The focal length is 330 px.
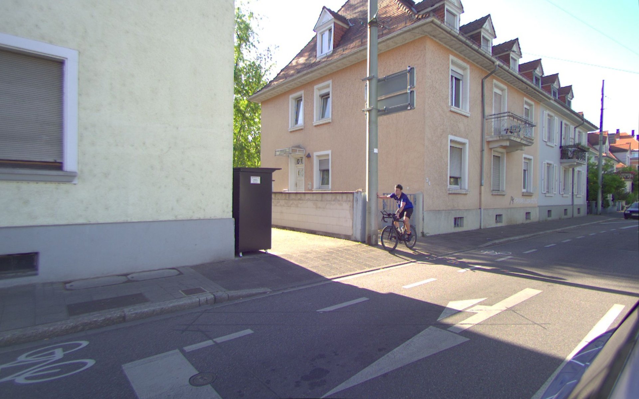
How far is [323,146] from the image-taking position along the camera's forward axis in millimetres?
16356

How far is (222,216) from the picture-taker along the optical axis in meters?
7.07

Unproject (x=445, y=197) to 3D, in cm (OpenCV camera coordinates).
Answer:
(514, 8, 1305)

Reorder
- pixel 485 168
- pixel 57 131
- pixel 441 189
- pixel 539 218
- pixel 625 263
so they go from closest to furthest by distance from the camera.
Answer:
pixel 57 131 < pixel 625 263 < pixel 441 189 < pixel 485 168 < pixel 539 218

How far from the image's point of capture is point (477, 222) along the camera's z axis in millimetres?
14744

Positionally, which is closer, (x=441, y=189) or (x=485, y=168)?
(x=441, y=189)

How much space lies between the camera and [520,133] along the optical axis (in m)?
15.2

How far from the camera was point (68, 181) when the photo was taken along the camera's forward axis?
5363 mm

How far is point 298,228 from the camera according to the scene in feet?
40.5

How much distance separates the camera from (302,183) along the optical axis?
1835 cm

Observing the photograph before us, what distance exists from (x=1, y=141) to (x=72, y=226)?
5.07ft

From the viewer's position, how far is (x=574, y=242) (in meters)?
11.4

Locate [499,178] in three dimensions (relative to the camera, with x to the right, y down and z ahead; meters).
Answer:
(9.34, -0.85, 16.77)

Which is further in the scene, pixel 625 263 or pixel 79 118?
pixel 625 263

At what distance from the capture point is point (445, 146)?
42.7 feet

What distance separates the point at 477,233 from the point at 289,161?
10.2m

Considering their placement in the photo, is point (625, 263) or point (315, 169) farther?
point (315, 169)

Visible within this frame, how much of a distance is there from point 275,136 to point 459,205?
11.0m

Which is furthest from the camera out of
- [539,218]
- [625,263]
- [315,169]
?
[539,218]

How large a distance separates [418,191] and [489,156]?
5845 mm

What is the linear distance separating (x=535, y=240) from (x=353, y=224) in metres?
6.93

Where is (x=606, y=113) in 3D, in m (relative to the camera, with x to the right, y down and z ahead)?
(27.16, -7.40, 30.79)

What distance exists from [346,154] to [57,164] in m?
11.3
